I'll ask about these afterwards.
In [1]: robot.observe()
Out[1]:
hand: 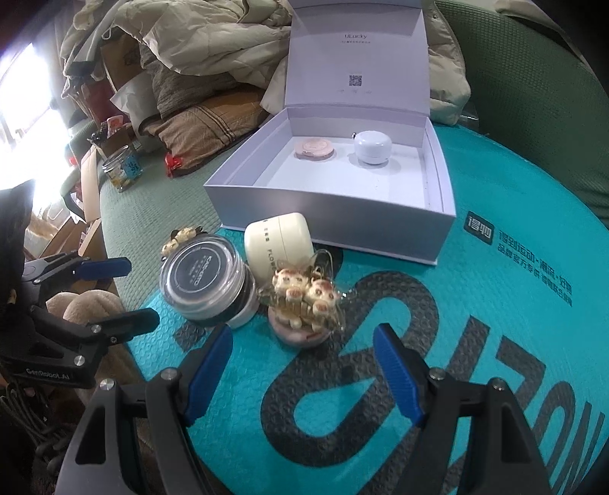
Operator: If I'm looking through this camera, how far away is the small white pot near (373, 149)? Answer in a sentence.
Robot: From the lens, the small white pot near (373, 149) is about 24.3 cm away.
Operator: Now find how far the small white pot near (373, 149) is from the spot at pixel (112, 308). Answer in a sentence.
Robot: In the real scene, the spot at pixel (112, 308) and the small white pot near (373, 149) are separated by 35.8 cm, point to point.
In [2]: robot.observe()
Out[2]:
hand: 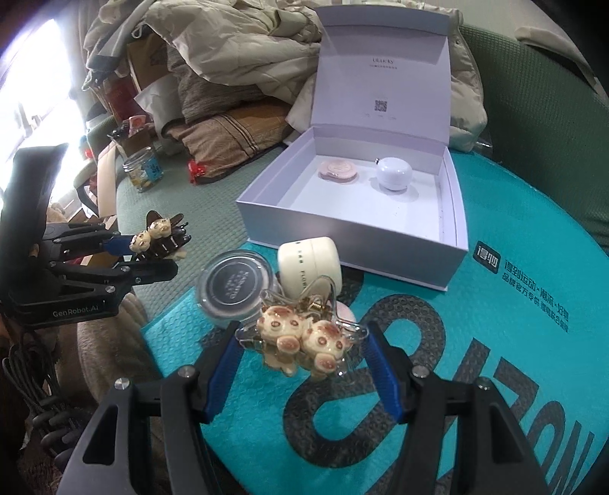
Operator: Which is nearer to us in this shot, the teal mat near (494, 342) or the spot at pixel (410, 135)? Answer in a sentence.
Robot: Of the teal mat near (494, 342) and the spot at pixel (410, 135), the lower depth value goes to the teal mat near (494, 342).
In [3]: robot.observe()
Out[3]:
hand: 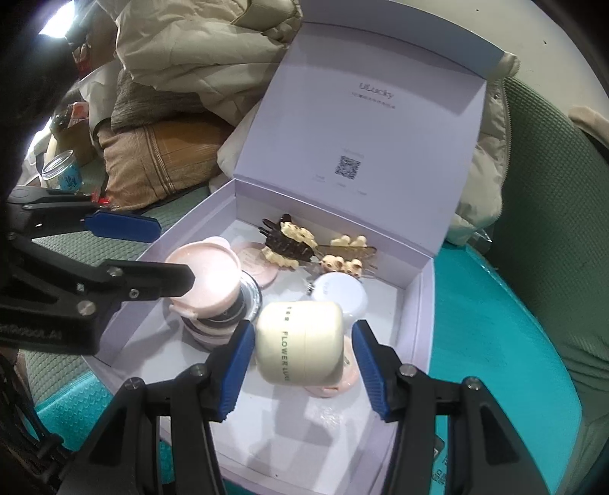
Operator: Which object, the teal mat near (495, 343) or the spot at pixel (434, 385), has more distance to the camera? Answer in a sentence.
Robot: Of the pair the teal mat near (495, 343) and the spot at pixel (434, 385), the one farther out is the teal mat near (495, 343).
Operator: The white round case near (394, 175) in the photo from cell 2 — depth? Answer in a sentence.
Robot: In camera coordinates, the white round case near (394, 175) in the photo from cell 2 has a depth of 26.2 cm.
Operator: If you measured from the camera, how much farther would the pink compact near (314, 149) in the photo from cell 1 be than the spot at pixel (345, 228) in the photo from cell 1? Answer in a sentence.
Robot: From the viewpoint, the pink compact near (314, 149) in the photo from cell 1 is farther than the spot at pixel (345, 228) in the photo from cell 1 by approximately 10.1 cm.
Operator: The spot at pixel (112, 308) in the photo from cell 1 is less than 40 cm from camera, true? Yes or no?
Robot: Yes
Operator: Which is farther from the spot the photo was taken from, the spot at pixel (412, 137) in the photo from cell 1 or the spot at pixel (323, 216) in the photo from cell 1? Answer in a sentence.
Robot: Comparing how far the spot at pixel (412, 137) in the photo from cell 1 and the spot at pixel (323, 216) in the photo from cell 1 are from the camera, the farther is the spot at pixel (412, 137) in the photo from cell 1.
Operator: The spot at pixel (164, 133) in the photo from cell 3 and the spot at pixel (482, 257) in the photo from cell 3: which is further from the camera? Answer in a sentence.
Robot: Out of the spot at pixel (164, 133) in the photo from cell 3 and the spot at pixel (482, 257) in the photo from cell 3, the one further from the camera is the spot at pixel (482, 257) in the photo from cell 3.
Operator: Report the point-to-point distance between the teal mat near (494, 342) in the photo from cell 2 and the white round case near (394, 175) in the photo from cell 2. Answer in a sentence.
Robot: The distance separating the teal mat near (494, 342) in the photo from cell 2 and the white round case near (394, 175) in the photo from cell 2 is roughly 22.3 cm.
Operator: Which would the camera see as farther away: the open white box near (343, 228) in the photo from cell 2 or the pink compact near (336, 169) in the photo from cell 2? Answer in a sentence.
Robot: Of the open white box near (343, 228) in the photo from cell 2 and the pink compact near (336, 169) in the photo from cell 2, the camera is farther from the pink compact.
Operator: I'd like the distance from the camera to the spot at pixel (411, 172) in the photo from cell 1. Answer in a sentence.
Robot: The spot at pixel (411, 172) in the photo from cell 1 lies at roughly 25.2 cm from the camera.
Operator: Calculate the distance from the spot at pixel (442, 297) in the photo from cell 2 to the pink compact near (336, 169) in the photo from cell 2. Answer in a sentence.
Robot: The estimated distance from the pink compact near (336, 169) in the photo from cell 2 to the spot at pixel (442, 297) in the photo from cell 2 is 22.2 cm.
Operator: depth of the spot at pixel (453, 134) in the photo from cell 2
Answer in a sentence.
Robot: The spot at pixel (453, 134) in the photo from cell 2 lies at roughly 32.4 cm from the camera.
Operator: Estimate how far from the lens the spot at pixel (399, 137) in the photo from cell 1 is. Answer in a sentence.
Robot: The spot at pixel (399, 137) in the photo from cell 1 has a depth from the camera of 28.7 cm.
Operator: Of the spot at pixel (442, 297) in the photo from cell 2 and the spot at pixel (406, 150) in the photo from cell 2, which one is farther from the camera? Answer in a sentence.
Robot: Of the pair the spot at pixel (406, 150) in the photo from cell 2 and the spot at pixel (442, 297) in the photo from cell 2, the one farther out is the spot at pixel (406, 150) in the photo from cell 2.
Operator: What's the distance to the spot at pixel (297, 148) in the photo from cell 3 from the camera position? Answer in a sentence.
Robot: The image puts the spot at pixel (297, 148) in the photo from cell 3 at a depth of 20.2 cm.
